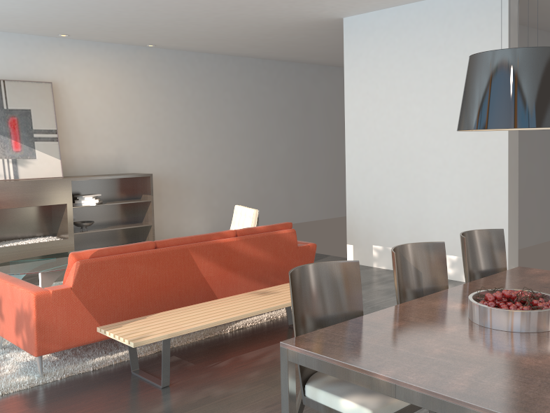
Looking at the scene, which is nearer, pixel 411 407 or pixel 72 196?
pixel 411 407

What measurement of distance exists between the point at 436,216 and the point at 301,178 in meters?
5.51

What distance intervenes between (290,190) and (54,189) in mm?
4941

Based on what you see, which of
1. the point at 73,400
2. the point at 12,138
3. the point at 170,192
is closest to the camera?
the point at 73,400

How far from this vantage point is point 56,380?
14.1ft

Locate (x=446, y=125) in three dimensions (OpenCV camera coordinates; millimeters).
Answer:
(1908, -897, 6793)

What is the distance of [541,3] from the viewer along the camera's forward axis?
7075mm

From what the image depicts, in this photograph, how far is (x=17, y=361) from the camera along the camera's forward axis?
456 centimetres

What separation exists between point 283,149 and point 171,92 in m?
2.64

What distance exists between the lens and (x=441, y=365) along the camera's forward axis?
92.2 inches

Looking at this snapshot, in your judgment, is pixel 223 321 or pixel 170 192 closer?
pixel 223 321

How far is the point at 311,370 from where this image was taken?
296cm

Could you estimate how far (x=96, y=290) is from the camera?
172 inches

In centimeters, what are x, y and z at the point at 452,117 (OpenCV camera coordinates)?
(195, -97, 673)

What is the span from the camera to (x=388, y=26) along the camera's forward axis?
23.9 feet

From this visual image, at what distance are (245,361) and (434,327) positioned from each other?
204 cm

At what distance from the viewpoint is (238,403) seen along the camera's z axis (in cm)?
380

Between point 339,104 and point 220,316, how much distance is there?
29.9ft

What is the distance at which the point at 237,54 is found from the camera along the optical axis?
10783 mm

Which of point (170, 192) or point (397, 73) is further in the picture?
point (170, 192)

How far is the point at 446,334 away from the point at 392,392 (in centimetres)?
58

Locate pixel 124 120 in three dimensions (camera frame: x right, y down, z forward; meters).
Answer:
(-2.34, -1.34, 9.69)

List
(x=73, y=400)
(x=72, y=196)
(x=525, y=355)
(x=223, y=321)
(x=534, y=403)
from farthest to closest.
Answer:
1. (x=72, y=196)
2. (x=223, y=321)
3. (x=73, y=400)
4. (x=525, y=355)
5. (x=534, y=403)
